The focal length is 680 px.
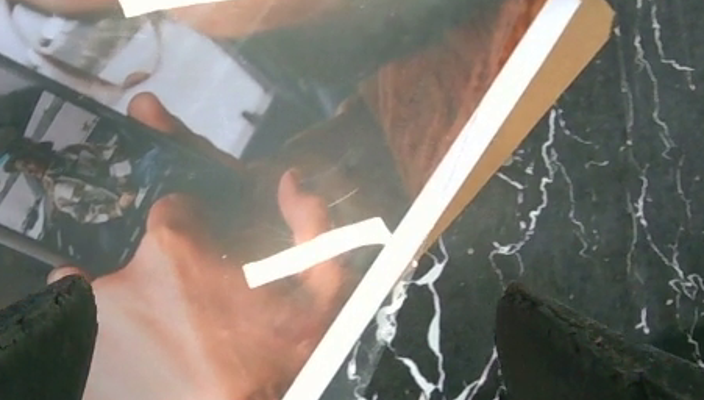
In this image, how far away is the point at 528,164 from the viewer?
354 mm

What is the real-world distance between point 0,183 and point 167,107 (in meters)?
0.076

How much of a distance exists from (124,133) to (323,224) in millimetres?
100

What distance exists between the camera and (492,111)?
33.6 cm

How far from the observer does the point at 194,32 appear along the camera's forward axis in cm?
28.4

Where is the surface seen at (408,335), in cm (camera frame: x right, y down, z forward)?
(2.8, 7.0, 35.0)

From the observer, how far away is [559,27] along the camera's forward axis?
1.110ft

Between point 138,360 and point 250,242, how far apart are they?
74mm

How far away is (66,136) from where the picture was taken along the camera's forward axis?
0.901 ft

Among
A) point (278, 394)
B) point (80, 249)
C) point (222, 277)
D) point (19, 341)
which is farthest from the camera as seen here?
point (278, 394)

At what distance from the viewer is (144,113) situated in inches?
11.15

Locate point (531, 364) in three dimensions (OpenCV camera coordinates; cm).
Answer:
(3.3, 3.0, 12.7)

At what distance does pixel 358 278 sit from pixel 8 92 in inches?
6.96

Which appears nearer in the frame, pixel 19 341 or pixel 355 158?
pixel 19 341

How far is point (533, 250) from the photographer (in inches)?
14.37

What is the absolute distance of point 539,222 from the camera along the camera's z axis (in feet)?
1.190

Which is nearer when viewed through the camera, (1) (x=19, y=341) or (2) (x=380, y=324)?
(1) (x=19, y=341)

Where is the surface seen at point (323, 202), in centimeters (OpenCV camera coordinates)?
(-1.4, 0.1, 31.7)

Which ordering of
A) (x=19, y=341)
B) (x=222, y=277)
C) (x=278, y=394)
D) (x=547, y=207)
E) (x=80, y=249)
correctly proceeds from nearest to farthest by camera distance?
(x=19, y=341) < (x=80, y=249) < (x=222, y=277) < (x=278, y=394) < (x=547, y=207)

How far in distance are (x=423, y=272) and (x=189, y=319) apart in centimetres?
11.9

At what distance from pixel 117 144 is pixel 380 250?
133 millimetres

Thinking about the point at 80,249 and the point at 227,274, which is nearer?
the point at 80,249

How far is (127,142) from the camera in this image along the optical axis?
0.283 m
